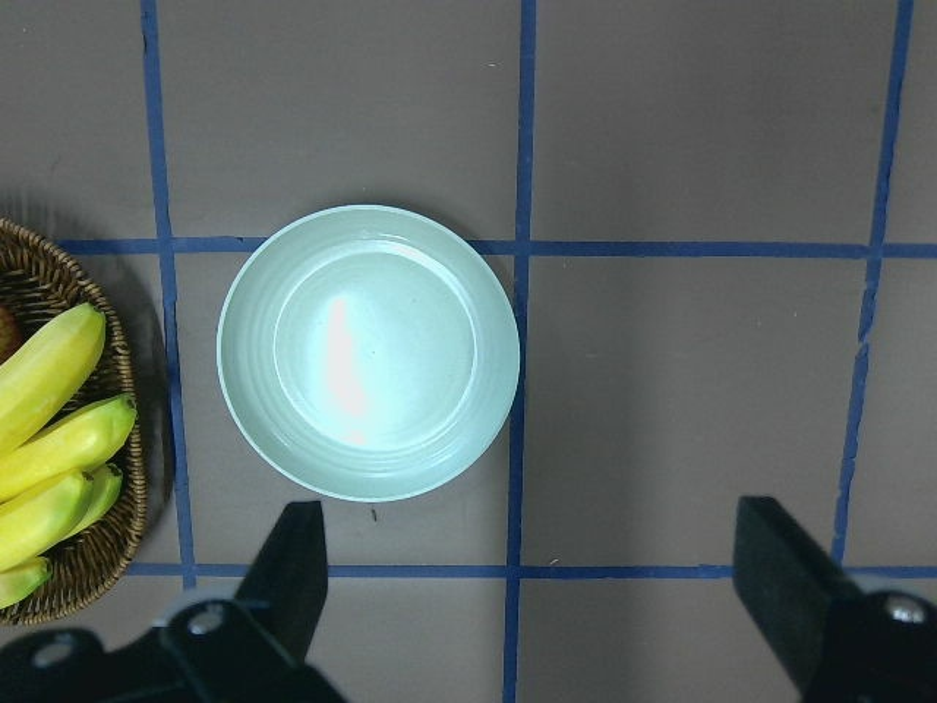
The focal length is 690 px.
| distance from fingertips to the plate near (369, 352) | 319 millimeters |
